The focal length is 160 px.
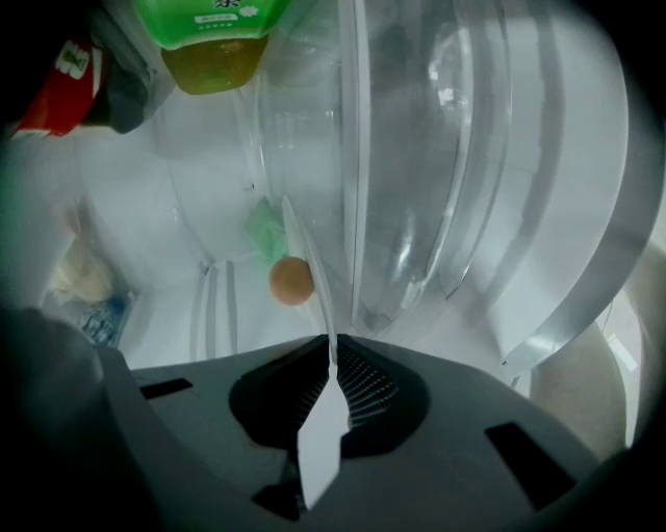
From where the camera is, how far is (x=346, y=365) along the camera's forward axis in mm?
90

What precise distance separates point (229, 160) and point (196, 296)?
0.241 meters

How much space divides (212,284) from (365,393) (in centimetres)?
29.3

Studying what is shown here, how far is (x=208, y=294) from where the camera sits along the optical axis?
222 mm

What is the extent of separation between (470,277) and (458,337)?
0.075 m

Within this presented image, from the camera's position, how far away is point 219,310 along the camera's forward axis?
0.199 meters

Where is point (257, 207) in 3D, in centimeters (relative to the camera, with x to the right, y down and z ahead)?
(-13.4, -9.6, 25.2)

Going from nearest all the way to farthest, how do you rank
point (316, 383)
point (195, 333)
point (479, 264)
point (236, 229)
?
point (316, 383), point (479, 264), point (195, 333), point (236, 229)

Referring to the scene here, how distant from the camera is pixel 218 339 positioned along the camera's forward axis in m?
0.162

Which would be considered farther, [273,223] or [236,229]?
[236,229]

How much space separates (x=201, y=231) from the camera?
247mm

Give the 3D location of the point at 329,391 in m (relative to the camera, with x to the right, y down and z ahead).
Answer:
(-0.004, 0.125, 0.127)

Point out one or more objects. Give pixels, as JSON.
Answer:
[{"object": "egg", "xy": [291, 280]}, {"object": "clear drawer", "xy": [438, 187]}, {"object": "plate", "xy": [323, 430]}]

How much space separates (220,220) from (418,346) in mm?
375

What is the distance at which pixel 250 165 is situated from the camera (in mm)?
232

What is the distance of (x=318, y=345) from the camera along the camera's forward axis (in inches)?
3.62

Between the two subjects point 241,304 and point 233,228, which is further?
point 233,228

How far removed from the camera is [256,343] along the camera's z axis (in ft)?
0.539
